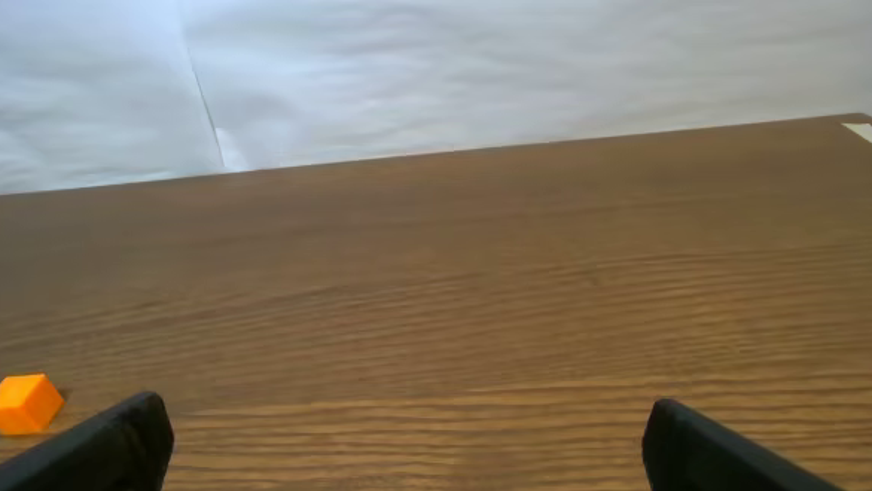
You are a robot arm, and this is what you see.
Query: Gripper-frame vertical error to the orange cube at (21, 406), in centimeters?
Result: 14.0 centimetres down
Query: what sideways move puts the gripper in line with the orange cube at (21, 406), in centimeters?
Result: 23.8 centimetres left
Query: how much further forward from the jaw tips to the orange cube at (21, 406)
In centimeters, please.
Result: 14.5 centimetres
